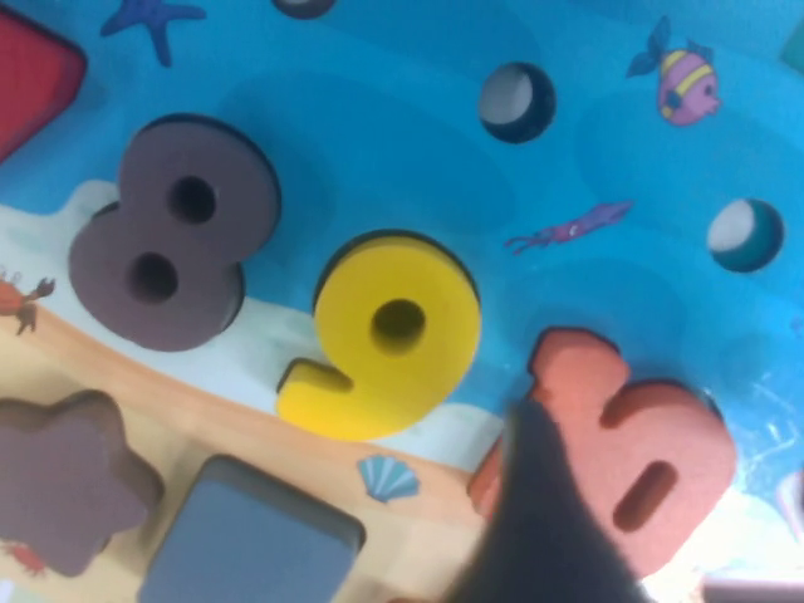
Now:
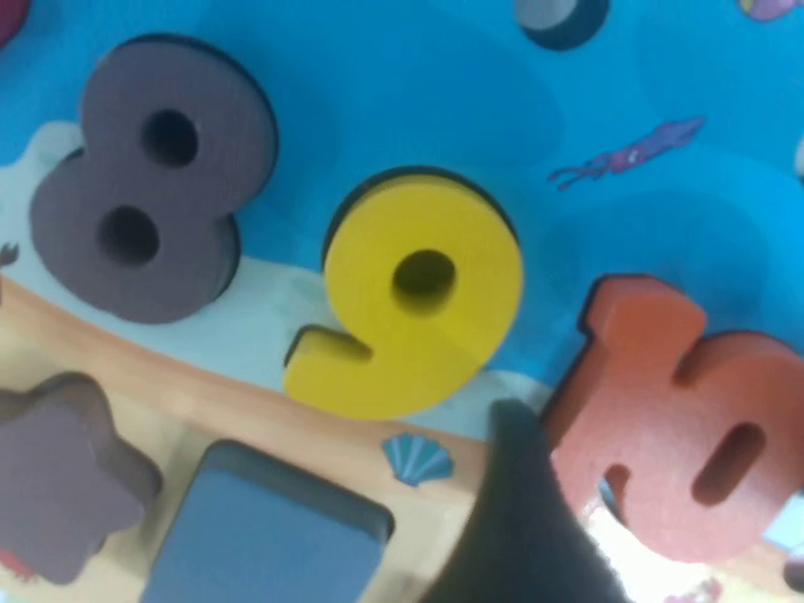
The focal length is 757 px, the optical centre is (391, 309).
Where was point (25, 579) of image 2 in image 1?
[34, 573]
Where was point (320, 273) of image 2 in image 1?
[311, 315]
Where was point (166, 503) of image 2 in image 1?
[166, 509]
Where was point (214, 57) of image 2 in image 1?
[232, 136]
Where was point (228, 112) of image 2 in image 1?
[241, 181]
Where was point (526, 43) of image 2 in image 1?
[488, 136]
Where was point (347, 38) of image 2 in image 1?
[342, 124]
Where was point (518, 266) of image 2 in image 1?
[476, 317]
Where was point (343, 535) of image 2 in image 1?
[320, 542]
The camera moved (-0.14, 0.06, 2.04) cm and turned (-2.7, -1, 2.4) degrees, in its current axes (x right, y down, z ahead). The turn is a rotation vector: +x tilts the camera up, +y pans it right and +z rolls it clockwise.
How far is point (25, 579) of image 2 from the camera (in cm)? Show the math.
In image 1: (34, 573)
Lens distortion: small
Corrected for the turn = (34, 573) rotated by (2.7, 1, -2.4) degrees = (66, 546)
Shift in x = 66 - 25 = 41 px
Pixels from centre = 66 - 391 = -325 px
Depth = (focal length × move right - pixels from centre × move ahead) / shift = (757 × (-0.14) - (-325) × 2.04) / 41 = (-105.98 - (-663)) / 41 = 557.02 / 41 = 13.6 cm
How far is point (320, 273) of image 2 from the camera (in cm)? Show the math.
In image 1: (311, 315)
Lens distortion: small
Corrected for the turn = (311, 315) rotated by (2.7, 1, -2.4) degrees = (324, 282)
Shift in y = 282 - 273 = 9 px, too small to triangulate
Depth ≈ 11.2 cm
